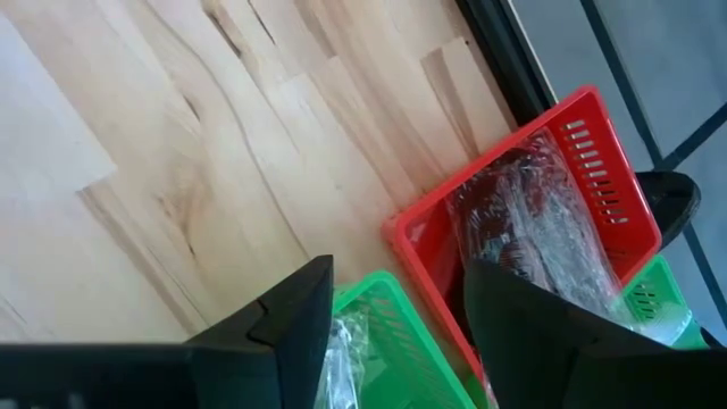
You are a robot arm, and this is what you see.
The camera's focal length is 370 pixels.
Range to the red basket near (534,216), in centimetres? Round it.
around 21cm
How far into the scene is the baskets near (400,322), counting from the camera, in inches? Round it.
around 7in
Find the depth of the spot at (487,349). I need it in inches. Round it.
around 3in
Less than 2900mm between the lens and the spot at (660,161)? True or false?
true
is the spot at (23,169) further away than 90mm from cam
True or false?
true
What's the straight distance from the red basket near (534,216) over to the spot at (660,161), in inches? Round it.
around 74in
